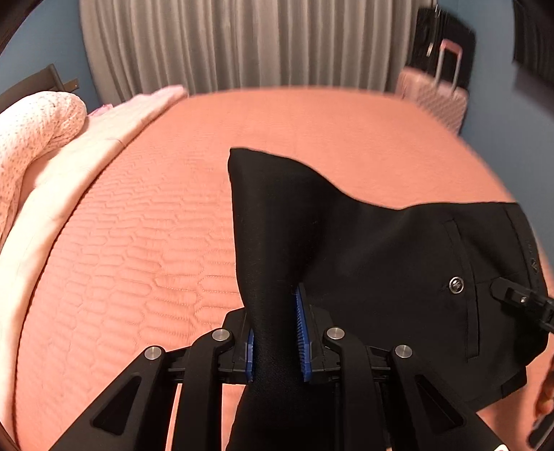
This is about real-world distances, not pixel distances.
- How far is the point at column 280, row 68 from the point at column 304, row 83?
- 16.9 cm
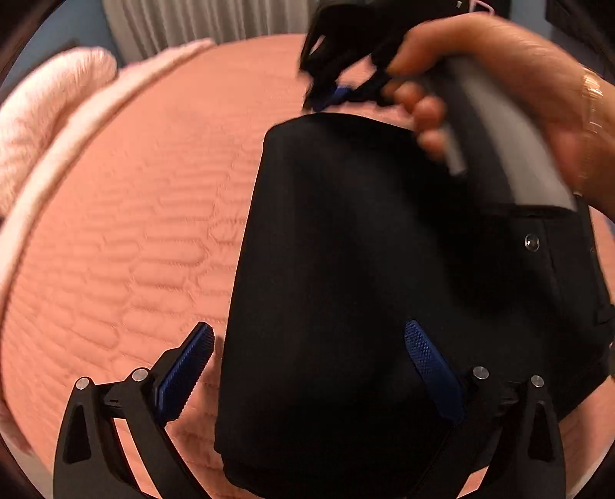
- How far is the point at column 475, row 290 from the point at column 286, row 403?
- 15.4 cm
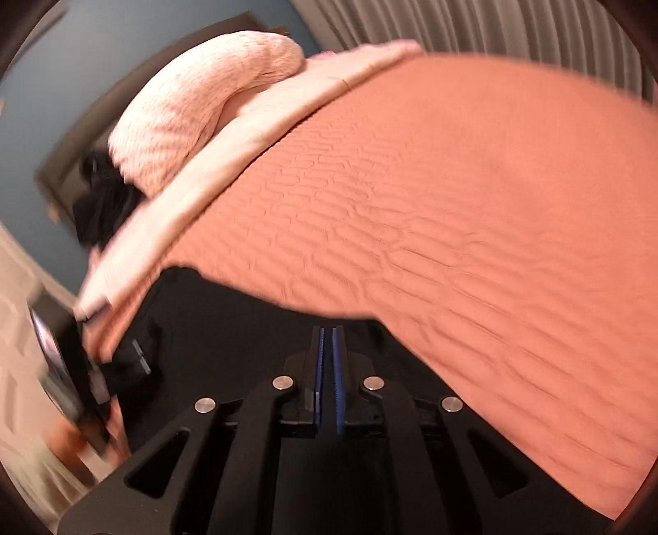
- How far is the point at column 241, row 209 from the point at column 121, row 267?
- 30.1 cm
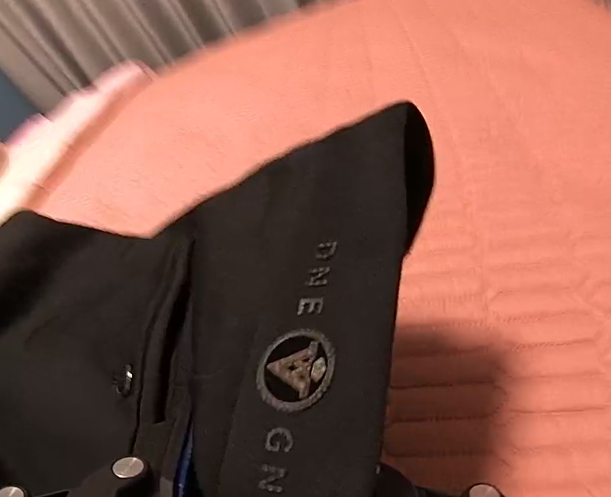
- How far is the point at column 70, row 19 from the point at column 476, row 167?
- 159.6 cm
